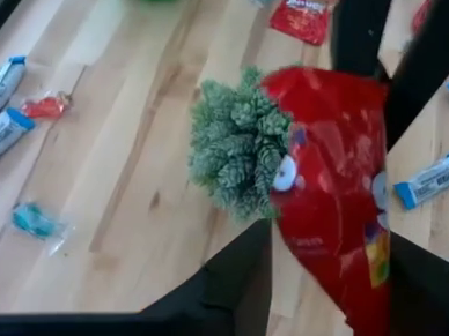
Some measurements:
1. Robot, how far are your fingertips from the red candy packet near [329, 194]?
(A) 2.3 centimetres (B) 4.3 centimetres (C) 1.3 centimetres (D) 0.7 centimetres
(B)
